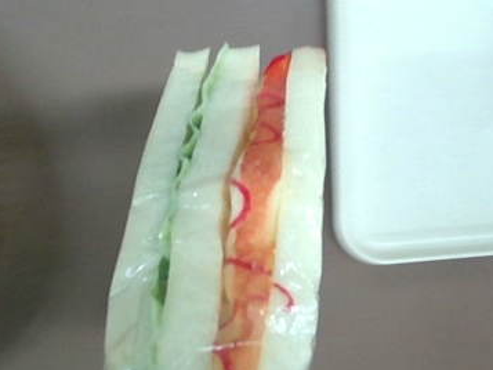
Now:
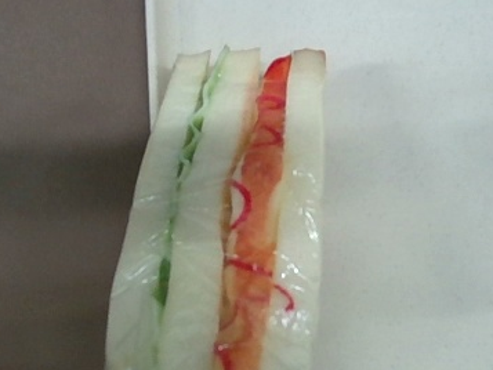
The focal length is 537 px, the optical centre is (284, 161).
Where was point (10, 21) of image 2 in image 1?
out of view
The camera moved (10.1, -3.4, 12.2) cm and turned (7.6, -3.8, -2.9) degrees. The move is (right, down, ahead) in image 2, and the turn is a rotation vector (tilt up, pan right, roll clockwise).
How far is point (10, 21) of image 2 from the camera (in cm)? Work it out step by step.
Same point in image 1: out of view, so can't triangulate
Depth ≈ 21.0 cm
